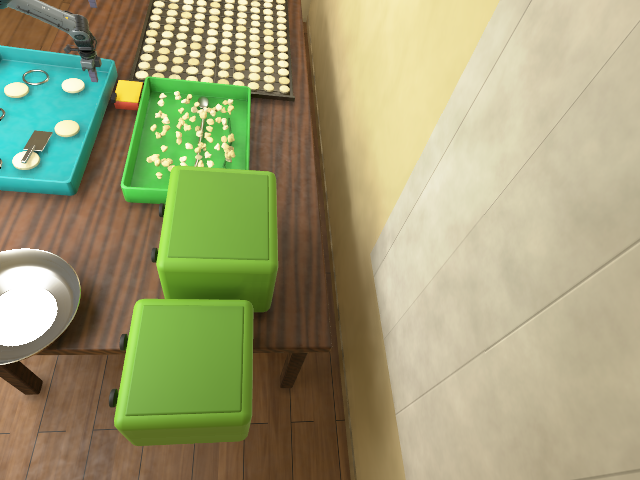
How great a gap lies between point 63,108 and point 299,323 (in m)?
1.590

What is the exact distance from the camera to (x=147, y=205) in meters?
1.951

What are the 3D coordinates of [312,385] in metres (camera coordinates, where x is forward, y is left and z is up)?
(2.417, 0.041, -0.802)

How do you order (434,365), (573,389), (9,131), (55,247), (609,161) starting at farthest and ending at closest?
(9,131), (55,247), (434,365), (573,389), (609,161)

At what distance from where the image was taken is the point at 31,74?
2254mm

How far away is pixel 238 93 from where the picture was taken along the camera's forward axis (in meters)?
2.390

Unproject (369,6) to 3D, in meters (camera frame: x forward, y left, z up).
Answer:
(2.218, -0.250, 1.181)

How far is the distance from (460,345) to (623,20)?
771mm

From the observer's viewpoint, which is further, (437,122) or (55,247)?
(55,247)

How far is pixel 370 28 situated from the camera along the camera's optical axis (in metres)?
2.185

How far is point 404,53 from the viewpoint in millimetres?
1709

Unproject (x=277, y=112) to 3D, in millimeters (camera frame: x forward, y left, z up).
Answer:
(2443, 237, 710)

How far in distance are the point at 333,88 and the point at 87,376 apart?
2.299 m

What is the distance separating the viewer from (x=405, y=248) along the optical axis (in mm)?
1530

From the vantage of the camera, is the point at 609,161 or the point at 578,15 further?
the point at 578,15

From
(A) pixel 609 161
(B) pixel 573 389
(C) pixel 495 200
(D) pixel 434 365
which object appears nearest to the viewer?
(A) pixel 609 161

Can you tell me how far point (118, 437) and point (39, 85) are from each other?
179.5 centimetres

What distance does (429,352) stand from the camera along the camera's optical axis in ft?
4.305

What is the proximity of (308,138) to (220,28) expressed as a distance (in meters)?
1.052

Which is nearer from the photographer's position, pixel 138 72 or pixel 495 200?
pixel 495 200

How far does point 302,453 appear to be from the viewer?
2.219m

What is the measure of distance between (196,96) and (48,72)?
2.479ft

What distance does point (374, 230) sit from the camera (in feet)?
6.554
